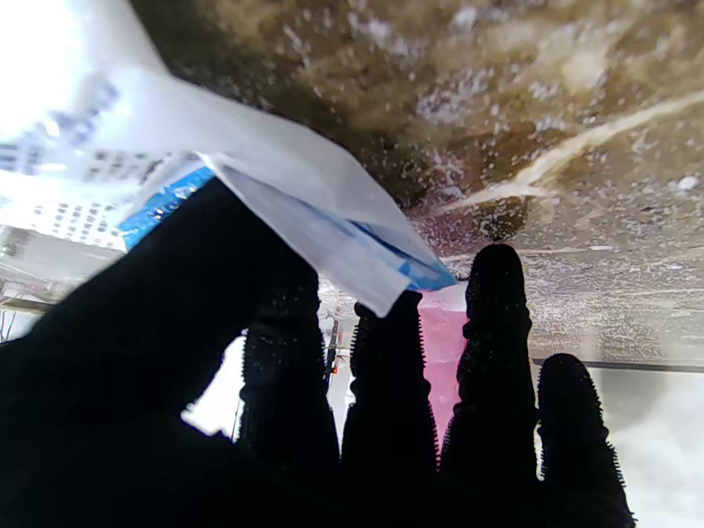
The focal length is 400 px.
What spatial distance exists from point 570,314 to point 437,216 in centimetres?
15.5

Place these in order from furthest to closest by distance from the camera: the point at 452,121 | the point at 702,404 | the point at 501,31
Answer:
the point at 702,404, the point at 452,121, the point at 501,31

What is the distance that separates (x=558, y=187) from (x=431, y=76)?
4.7cm

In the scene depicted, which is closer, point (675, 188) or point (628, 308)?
point (675, 188)

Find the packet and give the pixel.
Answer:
(295, 199)

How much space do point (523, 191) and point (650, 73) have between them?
0.135ft

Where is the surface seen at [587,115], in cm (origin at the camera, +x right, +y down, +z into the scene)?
(4.2, -2.6, 6.9)

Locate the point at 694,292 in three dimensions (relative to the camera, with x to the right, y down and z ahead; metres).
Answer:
(0.141, 0.012, 0.156)

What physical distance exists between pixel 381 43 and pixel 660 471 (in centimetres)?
60.7

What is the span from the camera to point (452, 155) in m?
0.088

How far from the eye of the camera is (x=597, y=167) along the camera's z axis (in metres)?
0.084

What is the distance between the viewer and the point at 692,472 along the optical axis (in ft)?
1.408

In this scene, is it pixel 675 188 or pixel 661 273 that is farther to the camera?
pixel 661 273

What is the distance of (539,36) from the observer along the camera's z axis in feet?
0.185

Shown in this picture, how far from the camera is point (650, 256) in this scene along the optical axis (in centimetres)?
12.5

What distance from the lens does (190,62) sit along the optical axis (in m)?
0.073

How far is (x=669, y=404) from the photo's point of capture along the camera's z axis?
462 millimetres

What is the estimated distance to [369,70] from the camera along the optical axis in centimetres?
6.8
